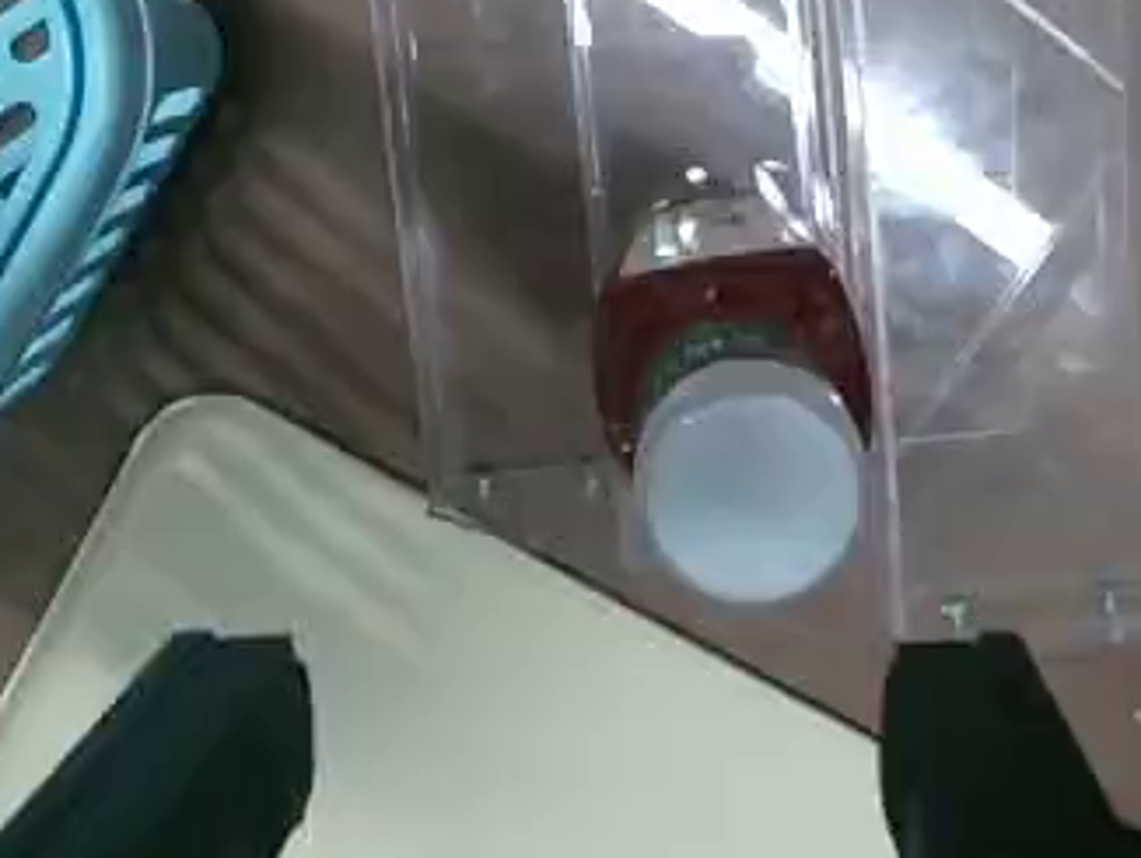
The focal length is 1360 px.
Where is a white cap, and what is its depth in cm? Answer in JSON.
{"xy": [750, 457], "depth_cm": 22.9}
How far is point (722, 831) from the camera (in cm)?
53.1
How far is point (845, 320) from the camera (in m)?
0.301
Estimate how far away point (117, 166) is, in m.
0.328
